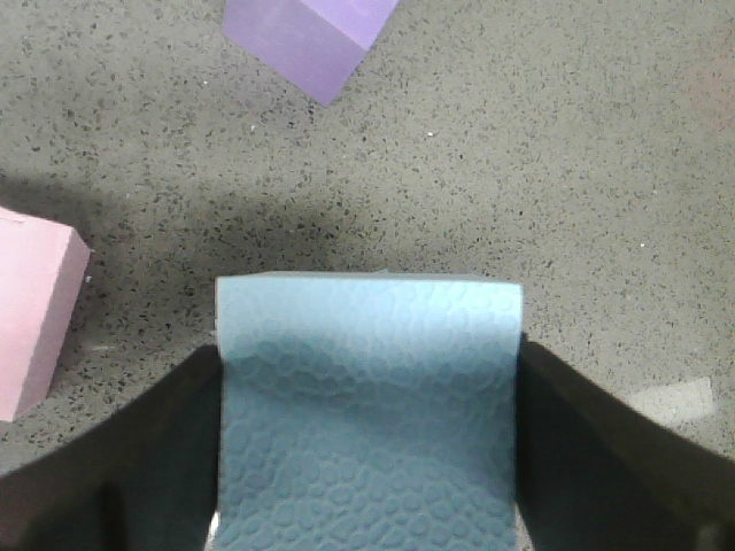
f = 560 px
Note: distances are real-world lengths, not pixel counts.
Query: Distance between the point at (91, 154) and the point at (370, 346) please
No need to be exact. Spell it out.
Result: seven inches
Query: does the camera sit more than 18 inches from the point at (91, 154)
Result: no
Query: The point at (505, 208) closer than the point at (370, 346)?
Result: no
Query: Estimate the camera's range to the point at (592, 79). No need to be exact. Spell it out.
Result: thirteen inches
